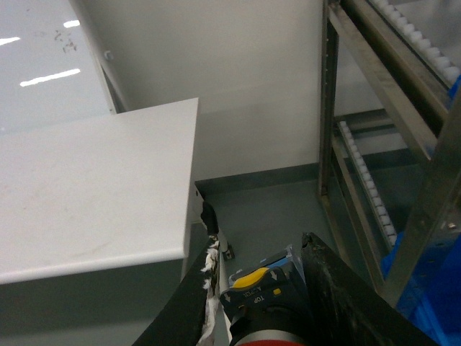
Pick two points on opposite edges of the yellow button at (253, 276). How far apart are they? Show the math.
Actual size ≈ 1.3 cm
Edge pixels: (233, 287), (266, 271)
Size in pixels = √((266 - 233)² + (287 - 271)²) = 37 px
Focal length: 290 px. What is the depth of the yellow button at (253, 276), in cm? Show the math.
Depth = focal length · actual size / size in pixels = 290 · 1.3 / 37 = 10.2 cm
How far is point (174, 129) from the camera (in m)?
0.70
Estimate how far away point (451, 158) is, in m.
0.37
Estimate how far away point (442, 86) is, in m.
0.48
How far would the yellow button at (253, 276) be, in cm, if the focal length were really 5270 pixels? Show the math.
Depth = focal length · actual size / size in pixels = 5270 · 1.3 / 37 = 185.2 cm
